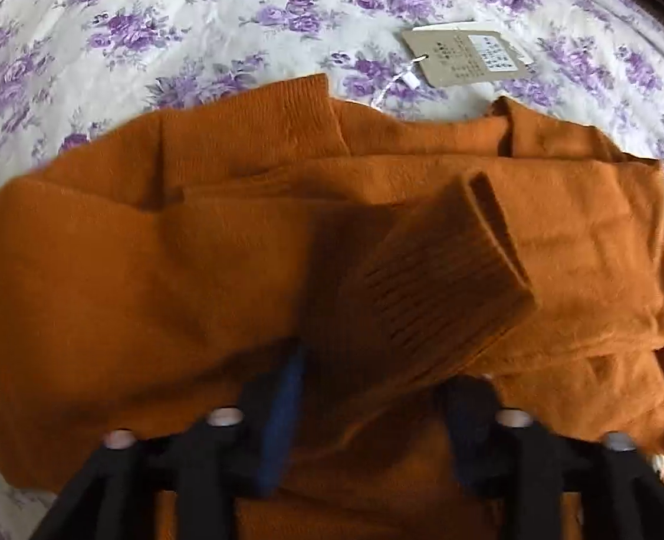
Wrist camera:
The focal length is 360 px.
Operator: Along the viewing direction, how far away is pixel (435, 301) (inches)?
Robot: 3.6 inches
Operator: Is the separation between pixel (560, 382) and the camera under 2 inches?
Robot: no
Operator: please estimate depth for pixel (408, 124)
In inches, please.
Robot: 6.1 inches
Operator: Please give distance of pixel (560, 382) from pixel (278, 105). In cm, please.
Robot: 17.4 centimetres
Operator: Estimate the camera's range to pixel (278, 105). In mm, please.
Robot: 146 millimetres
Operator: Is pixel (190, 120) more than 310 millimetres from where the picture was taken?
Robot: no
